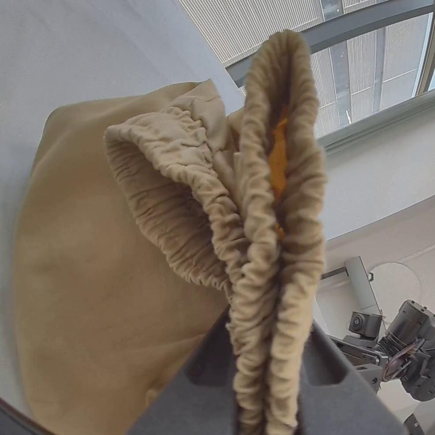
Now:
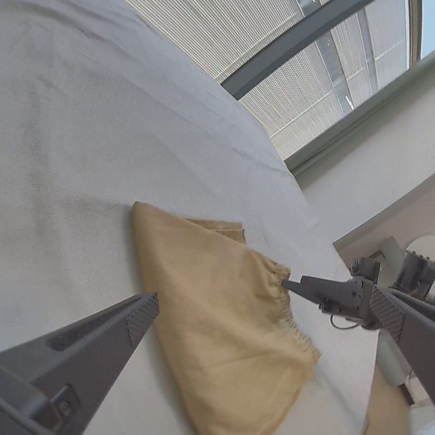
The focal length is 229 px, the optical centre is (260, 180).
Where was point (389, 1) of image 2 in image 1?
[411, 28]
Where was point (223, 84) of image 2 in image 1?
[228, 69]
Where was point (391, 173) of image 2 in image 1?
[373, 195]
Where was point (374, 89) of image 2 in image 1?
[375, 109]
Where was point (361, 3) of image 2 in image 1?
[383, 22]
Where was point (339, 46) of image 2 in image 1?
[351, 60]
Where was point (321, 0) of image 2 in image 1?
[345, 10]
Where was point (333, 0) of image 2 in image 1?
[356, 12]
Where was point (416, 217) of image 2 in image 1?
[387, 243]
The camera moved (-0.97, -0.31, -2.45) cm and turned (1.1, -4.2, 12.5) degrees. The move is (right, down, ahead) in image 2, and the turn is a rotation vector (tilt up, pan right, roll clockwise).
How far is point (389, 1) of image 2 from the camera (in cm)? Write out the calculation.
In image 1: (411, 28)
Lens distortion: too large to triangulate
Estimated depth ≈ 130.4 cm
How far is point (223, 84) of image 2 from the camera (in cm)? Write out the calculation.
In image 1: (228, 69)
Lens distortion: too large to triangulate
Estimated depth ≈ 142.7 cm
